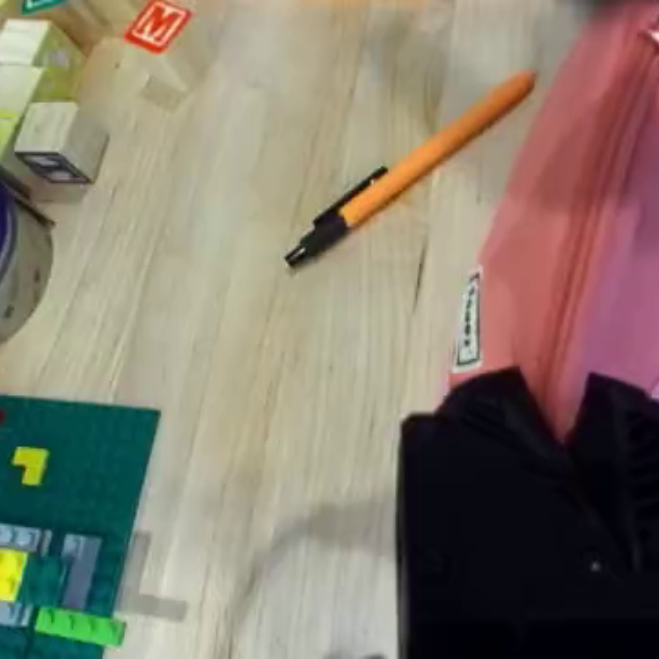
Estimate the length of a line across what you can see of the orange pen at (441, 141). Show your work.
Physical size ≈ 14.5 cm
Opposite edges: (286, 261), (533, 72)
Apparent size = √((533 - 286)² + (261 - 72)²) = 311 px
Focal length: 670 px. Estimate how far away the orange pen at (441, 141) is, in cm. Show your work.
Distance from the camera = focal length · physical size / apparent size = 670 · 14.5 / 311 = 31.2 cm
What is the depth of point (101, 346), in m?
0.321
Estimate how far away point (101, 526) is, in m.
0.288
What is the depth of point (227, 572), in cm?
27.2
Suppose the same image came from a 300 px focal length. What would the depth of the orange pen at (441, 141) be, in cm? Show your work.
Distance from the camera = focal length · physical size / apparent size = 300 · 14.5 / 311 = 14.0 cm
